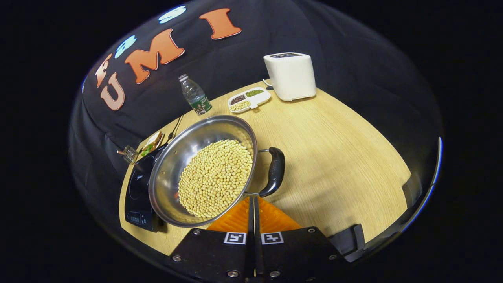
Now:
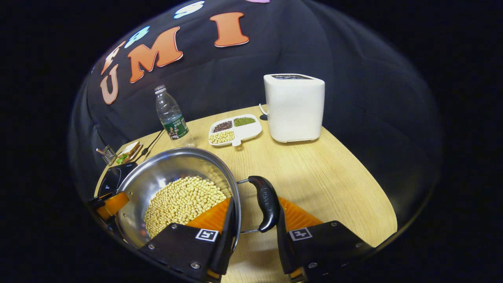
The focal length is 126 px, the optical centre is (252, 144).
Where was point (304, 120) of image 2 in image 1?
[301, 84]
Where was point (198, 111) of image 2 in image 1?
[212, 93]
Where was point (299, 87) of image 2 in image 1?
[293, 62]
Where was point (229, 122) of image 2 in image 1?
[242, 96]
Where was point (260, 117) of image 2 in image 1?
[266, 88]
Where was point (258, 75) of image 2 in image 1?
[258, 56]
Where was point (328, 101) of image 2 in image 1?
[322, 71]
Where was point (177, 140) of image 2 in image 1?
[204, 114]
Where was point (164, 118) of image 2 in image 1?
[191, 98]
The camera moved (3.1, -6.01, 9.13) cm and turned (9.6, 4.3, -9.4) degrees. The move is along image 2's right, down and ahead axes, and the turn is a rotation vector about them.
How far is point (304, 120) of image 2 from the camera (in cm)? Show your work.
Same point in image 1: (301, 84)
Lens distortion: too large to triangulate
Estimated depth ≈ 23.6 cm
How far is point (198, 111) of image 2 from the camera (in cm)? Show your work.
Same point in image 1: (212, 93)
Lens distortion: too large to triangulate
Estimated depth ≈ 54.9 cm
